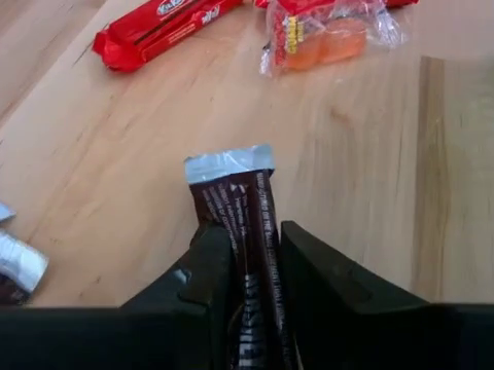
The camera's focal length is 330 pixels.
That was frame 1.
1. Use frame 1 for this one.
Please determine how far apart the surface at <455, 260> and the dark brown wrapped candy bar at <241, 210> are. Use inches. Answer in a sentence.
Measured in 3D, the distance from the surface at <455, 260> to the dark brown wrapped candy bar at <241, 210> is 3 in.
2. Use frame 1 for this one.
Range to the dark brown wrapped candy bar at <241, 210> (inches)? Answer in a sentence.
Relative to the camera, the dark brown wrapped candy bar at <241, 210> sits at a depth of 4 in.
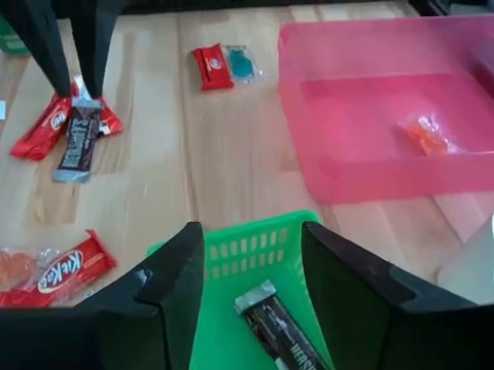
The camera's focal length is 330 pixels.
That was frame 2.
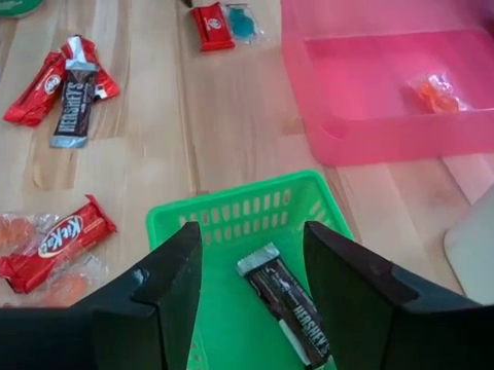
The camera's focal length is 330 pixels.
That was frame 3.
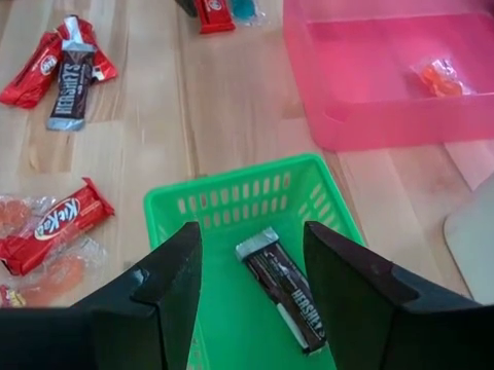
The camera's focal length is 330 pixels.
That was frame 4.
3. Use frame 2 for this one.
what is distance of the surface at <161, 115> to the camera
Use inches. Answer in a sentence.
Measured from the camera, the surface at <161, 115> is 14 in away.
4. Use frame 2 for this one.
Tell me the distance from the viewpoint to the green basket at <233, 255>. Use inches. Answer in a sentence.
The green basket at <233, 255> is at a depth of 9 in.
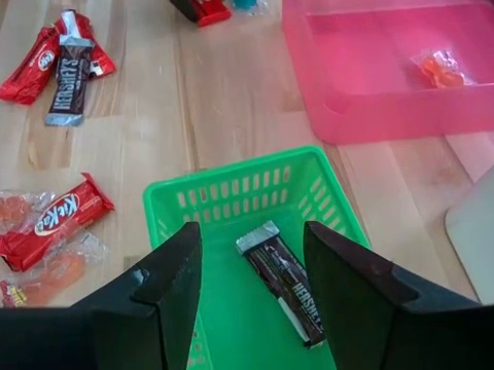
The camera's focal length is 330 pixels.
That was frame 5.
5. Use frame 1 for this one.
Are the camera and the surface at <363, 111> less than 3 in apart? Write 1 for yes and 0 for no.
0
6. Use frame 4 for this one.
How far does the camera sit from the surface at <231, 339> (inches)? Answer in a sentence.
Seen from the camera, the surface at <231, 339> lies at a depth of 8 in.
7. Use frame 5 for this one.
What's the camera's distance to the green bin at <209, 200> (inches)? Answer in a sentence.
Looking through the camera, the green bin at <209, 200> is about 9 in away.
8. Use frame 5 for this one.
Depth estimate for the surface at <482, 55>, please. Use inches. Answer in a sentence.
The depth at the surface at <482, 55> is 13 in.
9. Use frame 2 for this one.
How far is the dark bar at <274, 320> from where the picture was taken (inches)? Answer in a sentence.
Along the camera's viewing axis, the dark bar at <274, 320> is 9 in out.
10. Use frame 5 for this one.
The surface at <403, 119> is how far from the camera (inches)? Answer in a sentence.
The surface at <403, 119> sits 10 in from the camera.
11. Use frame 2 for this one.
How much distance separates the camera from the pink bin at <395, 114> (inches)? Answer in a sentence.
From where the picture was taken, the pink bin at <395, 114> is about 15 in away.
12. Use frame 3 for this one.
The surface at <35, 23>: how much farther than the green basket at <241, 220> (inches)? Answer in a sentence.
The offset in depth of the surface at <35, 23> relative to the green basket at <241, 220> is 6 in.
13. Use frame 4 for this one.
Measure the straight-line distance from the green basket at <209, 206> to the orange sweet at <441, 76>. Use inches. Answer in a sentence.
The estimated distance from the orange sweet at <441, 76> to the green basket at <209, 206> is 10 in.
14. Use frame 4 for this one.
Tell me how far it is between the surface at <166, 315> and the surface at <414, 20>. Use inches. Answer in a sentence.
The distance from the surface at <166, 315> to the surface at <414, 20> is 17 in.
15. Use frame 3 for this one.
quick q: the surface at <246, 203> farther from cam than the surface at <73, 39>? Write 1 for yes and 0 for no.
0
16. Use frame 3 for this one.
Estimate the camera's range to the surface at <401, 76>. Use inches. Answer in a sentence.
The z-distance from the camera to the surface at <401, 76> is 14 in.
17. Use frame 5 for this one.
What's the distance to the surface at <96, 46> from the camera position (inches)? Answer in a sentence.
The z-distance from the camera to the surface at <96, 46> is 12 in.
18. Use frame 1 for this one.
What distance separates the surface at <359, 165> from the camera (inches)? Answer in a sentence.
In camera coordinates, the surface at <359, 165> has a depth of 5 in.
